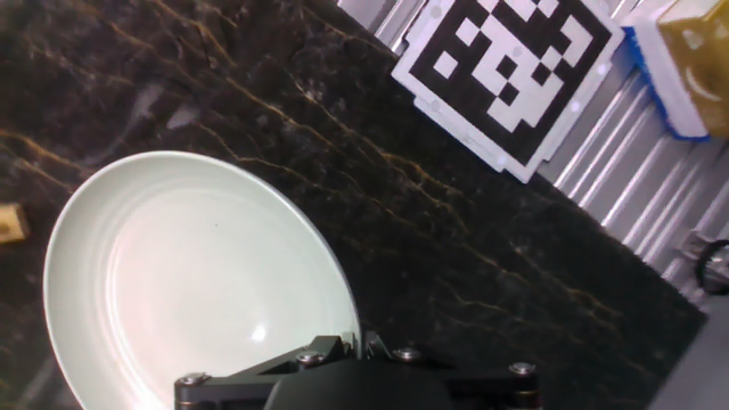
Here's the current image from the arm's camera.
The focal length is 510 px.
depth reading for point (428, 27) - 17 inches
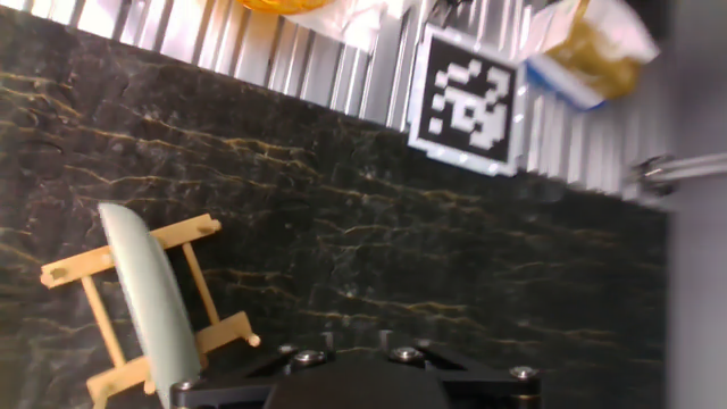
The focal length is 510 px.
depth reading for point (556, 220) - 29 inches
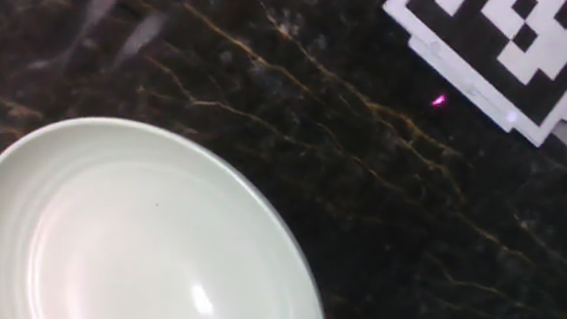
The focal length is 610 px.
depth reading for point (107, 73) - 16 inches
